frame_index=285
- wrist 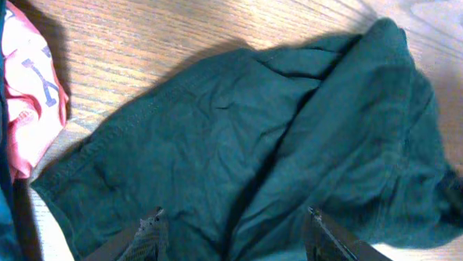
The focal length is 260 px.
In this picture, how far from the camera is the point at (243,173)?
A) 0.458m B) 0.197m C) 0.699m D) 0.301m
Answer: D
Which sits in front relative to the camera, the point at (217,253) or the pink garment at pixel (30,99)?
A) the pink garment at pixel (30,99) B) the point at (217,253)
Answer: A
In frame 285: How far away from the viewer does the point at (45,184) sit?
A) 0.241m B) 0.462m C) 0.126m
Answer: A
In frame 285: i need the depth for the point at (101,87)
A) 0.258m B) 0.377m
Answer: A
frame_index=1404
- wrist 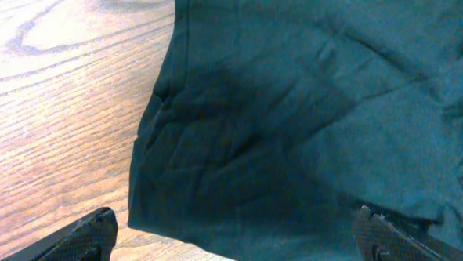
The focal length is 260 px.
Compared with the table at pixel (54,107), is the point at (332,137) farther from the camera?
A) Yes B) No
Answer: B
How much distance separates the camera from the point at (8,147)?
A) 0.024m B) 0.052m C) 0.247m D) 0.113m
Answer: C
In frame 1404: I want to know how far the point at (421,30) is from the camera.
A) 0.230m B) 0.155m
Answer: A
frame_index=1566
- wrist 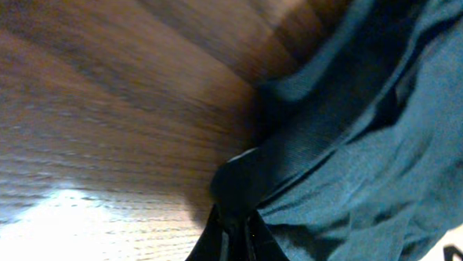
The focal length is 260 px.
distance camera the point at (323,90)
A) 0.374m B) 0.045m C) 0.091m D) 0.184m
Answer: C
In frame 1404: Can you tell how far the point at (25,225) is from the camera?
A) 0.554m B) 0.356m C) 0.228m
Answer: C
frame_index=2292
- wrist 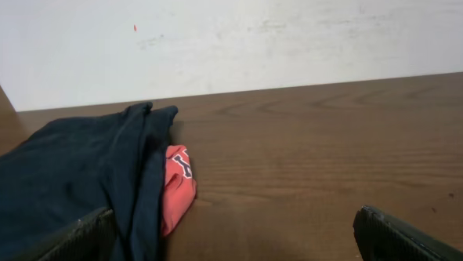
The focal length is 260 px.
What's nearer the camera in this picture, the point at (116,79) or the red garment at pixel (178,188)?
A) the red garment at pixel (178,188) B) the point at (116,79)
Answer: A
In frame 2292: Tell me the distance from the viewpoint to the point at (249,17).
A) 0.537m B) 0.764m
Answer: A
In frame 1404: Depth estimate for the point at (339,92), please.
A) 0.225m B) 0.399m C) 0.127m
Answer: A
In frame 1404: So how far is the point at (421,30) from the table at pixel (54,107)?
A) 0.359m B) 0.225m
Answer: A
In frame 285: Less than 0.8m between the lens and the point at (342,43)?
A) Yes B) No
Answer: A
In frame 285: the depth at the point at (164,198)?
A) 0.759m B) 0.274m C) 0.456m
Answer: B
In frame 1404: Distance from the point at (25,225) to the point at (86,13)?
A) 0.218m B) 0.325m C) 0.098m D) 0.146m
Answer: A
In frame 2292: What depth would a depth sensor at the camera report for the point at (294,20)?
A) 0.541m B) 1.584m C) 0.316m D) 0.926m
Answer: A
